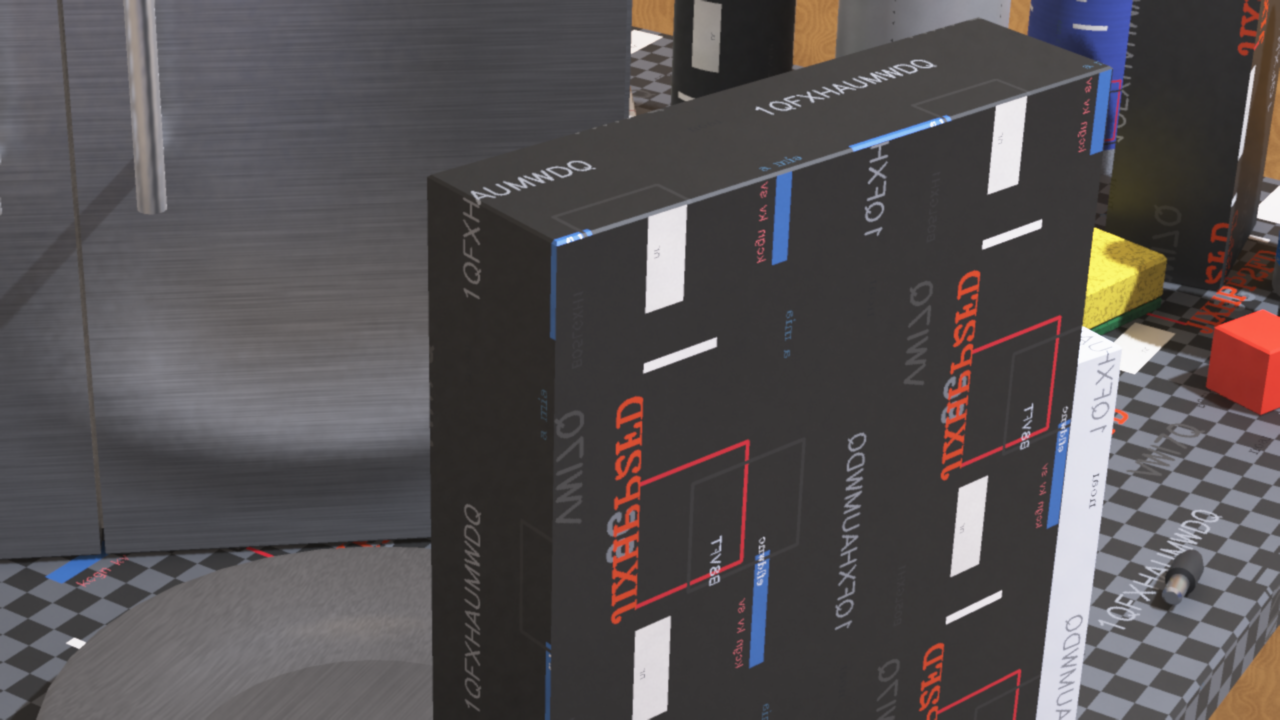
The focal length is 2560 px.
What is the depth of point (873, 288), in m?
0.73
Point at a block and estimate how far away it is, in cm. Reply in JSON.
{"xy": [1247, 362], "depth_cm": 118.8}
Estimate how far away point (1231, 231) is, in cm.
130.6
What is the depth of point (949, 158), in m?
0.73
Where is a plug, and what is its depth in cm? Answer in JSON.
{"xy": [1182, 576], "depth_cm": 104.3}
